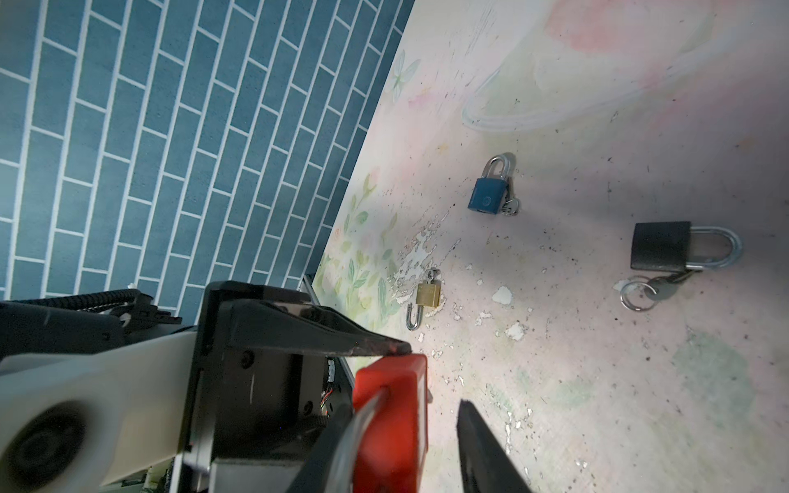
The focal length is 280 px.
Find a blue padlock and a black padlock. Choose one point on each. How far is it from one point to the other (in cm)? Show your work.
Blue padlock: at (489, 192), depth ≈ 30.8 cm
Black padlock: at (661, 240), depth ≈ 18.7 cm
Difference across the image ≈ 9.6 cm
Depth difference = 30.8 - 18.7 = 12.1 cm
Distance = √(difference across the image² + depth difference²) = √(9.6² + 12.1²) = 15.4 cm
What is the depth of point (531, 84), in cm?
31.2
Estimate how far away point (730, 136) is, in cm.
18.1
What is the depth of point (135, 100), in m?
0.484
